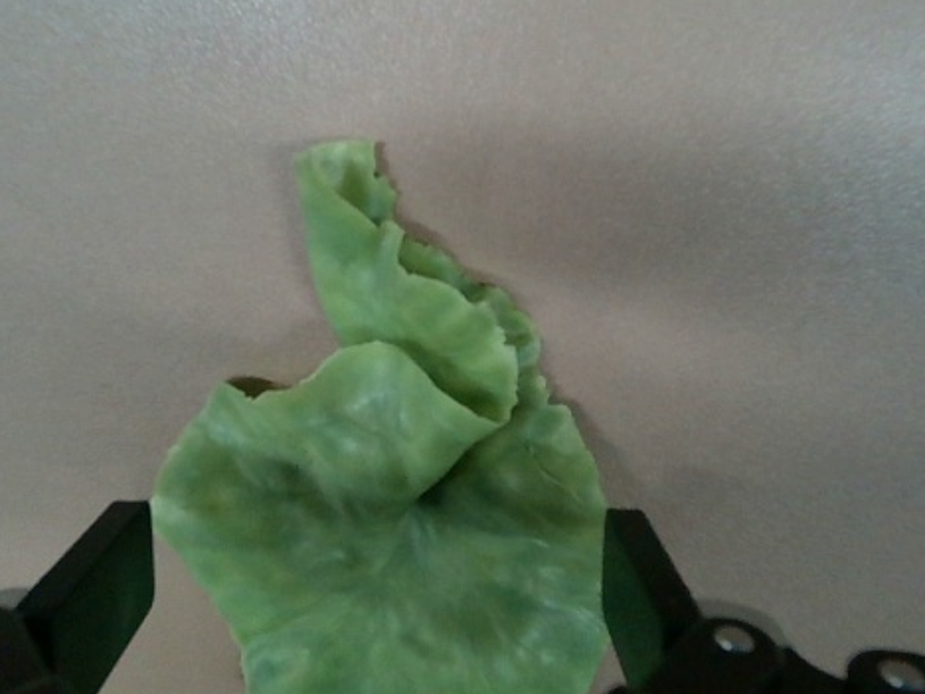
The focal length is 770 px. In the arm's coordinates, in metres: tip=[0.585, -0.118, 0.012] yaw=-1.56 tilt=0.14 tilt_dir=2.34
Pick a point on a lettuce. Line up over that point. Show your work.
Lettuce: at (380, 526)
Going straight down, the gripper lands at: (385, 522)
Error right in the image: about -0.001 m
Error up in the image: about -0.002 m
Image right, in the arm's axes = (cos(yaw), sin(yaw)) = (cos(-1.56), sin(-1.56)) = (0.011, -1.000)
Image up, in the arm's axes = (-sin(yaw), cos(yaw)) = (1.000, 0.011)
Move = error right * image right + error up * image up = -0.001 * (0.011, -1.000) + (-0.002) * (1.000, 0.011) = (-0.002, 0.001) m
Goal = tip + move = (0.585, -0.118) + (-0.002, 0.001) = (0.583, -0.117) m
Distance to move = sqrt((-0.002)^2 + 0.001^2) = 0.002 m
Lined up before the move (within 0.02 m)? 0.002 < 0.02, so yes
